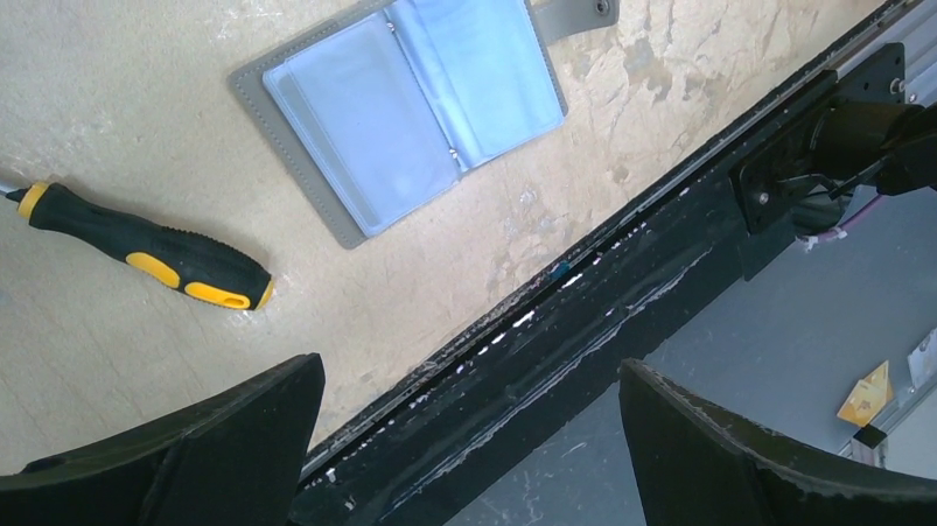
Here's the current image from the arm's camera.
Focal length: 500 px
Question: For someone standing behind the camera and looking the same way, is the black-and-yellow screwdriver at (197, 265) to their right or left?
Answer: left

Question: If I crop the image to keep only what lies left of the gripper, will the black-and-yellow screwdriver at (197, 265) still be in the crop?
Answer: yes

